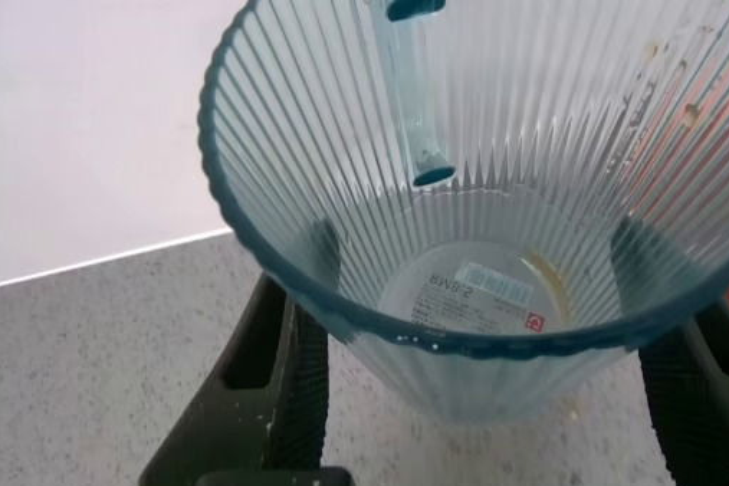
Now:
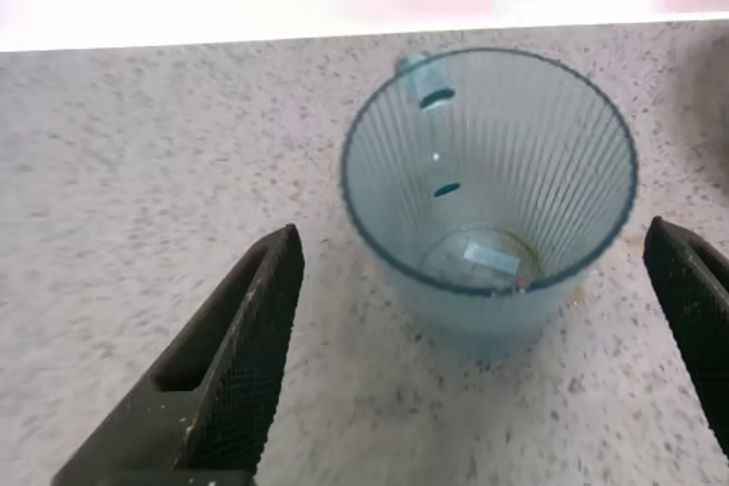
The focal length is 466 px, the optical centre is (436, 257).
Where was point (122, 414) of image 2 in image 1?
on the gripper
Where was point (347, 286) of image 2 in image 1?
[407, 410]
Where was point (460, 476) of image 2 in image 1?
out of view
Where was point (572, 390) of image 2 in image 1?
[574, 483]
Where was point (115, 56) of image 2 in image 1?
[228, 238]
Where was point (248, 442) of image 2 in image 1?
on the gripper
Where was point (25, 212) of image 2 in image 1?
[195, 370]
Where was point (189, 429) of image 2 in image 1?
on the gripper
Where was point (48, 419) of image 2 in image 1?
out of view
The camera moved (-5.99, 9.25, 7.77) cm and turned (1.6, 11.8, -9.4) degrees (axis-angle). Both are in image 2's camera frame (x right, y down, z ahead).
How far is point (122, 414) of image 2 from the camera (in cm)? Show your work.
Match in image 1: it moves with the camera, so can't triangulate
Depth by eye ≈ 7.0 cm
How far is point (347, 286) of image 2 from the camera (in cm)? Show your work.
Match in image 1: (407, 410)
Lens distortion: small
Corrected for the turn = (407, 410) rotated by (-1.6, -11.8, 9.4) degrees = (280, 416)
Parallax in y = 416 - 286 = 130 px
Pixels from centre = 416 - 257 = 159 px
Depth = (focal length · move down - pixels from centre · move ahead) / parallax = (466 · 9.25 - 159 · 7.77) / 130 = (4310.5 - 1235.43) / 130 = 3075.07 / 130 = 23.7 cm
